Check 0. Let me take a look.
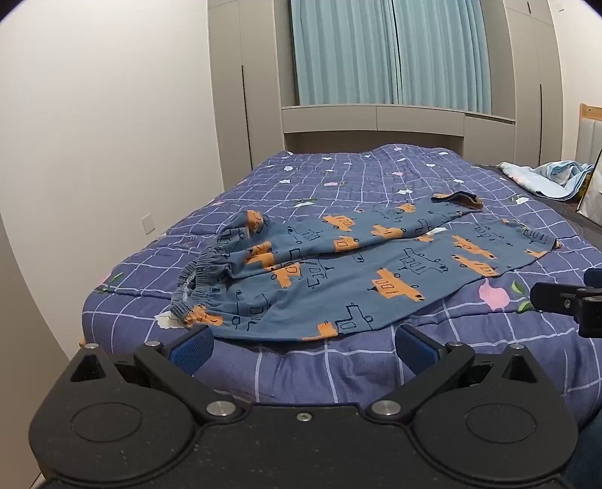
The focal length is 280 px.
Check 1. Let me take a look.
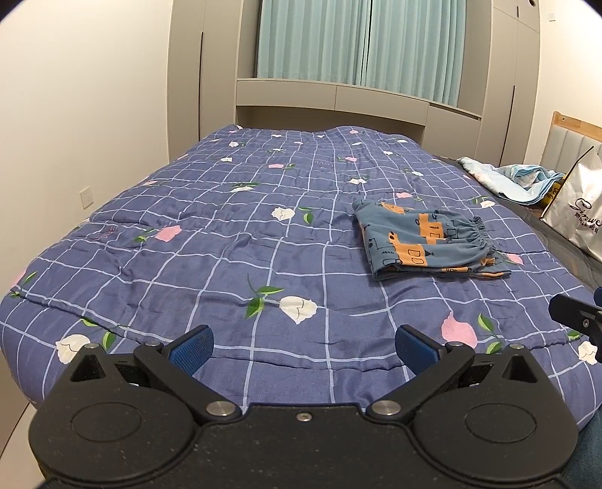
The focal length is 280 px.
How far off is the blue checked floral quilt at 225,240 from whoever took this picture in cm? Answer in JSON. {"estimate_cm": 39.0}
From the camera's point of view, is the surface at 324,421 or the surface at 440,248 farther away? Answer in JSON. {"estimate": "surface at 440,248"}
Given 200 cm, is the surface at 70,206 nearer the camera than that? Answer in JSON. {"estimate": true}
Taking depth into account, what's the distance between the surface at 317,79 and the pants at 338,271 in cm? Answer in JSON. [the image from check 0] {"estimate_cm": 231.9}
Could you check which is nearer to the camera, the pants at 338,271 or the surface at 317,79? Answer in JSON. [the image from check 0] {"estimate": "pants at 338,271"}
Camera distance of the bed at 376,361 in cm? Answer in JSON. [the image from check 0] {"estimate_cm": 23.1}
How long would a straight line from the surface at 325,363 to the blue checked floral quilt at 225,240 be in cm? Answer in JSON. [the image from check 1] {"estimate_cm": 24.0}
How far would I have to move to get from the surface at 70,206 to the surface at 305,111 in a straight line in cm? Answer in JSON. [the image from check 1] {"estimate_cm": 163.5}
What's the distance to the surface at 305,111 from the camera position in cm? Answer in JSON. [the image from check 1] {"estimate_cm": 184.3}
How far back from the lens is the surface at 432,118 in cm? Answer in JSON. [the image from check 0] {"estimate_cm": 168.0}
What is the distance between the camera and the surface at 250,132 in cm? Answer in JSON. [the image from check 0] {"estimate_cm": 197.3}
